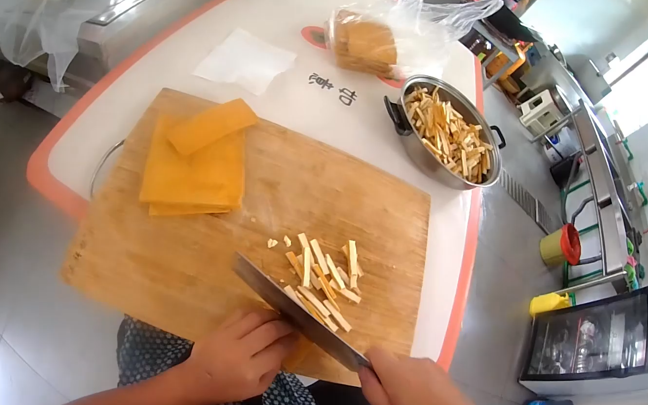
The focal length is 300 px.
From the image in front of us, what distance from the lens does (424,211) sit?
489 millimetres

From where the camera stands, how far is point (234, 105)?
0.419 metres

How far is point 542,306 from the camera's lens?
158.2 centimetres

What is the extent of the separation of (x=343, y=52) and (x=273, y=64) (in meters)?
0.150

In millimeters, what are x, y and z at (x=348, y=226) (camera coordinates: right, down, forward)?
(34, 34, 427)

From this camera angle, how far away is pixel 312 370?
0.320 metres

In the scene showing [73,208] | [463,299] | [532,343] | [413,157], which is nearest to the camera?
[73,208]

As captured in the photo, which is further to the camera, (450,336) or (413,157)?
(413,157)

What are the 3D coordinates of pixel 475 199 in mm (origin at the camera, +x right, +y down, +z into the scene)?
(331, -16, 597)

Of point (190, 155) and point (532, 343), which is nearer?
point (190, 155)

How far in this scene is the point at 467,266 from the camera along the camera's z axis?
517mm

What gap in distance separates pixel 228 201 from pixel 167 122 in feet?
0.497

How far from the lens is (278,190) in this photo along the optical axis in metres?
0.414

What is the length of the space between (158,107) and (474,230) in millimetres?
606

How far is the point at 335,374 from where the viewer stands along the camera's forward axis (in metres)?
0.330

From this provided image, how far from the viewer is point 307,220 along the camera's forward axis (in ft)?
1.342

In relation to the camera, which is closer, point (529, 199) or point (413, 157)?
point (413, 157)

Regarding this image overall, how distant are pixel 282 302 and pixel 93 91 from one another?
0.500 metres

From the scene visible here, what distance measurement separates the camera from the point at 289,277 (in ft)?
1.195

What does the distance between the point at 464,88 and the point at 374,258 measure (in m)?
0.654

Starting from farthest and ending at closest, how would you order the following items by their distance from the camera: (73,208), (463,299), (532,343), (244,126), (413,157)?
1. (532,343)
2. (413,157)
3. (463,299)
4. (244,126)
5. (73,208)

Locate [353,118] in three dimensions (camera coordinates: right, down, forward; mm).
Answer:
(57, -162, 561)

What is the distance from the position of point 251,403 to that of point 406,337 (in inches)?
10.69
